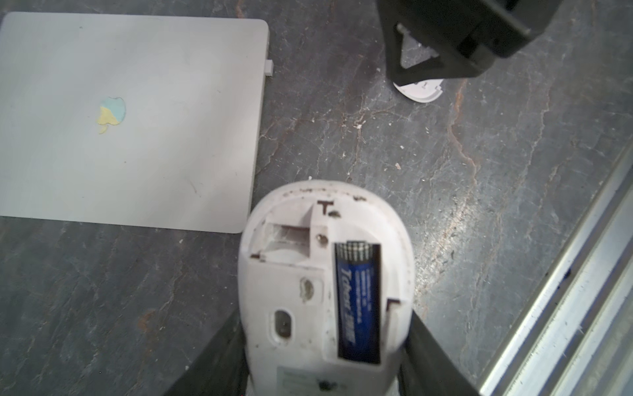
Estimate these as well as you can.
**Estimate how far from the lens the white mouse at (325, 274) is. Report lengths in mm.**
68

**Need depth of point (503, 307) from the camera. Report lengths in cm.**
19.5

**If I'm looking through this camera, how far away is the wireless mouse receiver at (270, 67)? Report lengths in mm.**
232

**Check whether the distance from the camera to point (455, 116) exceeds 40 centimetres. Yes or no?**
No.

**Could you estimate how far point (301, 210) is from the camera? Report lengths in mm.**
71

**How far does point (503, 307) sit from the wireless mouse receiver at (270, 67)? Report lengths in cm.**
30.8

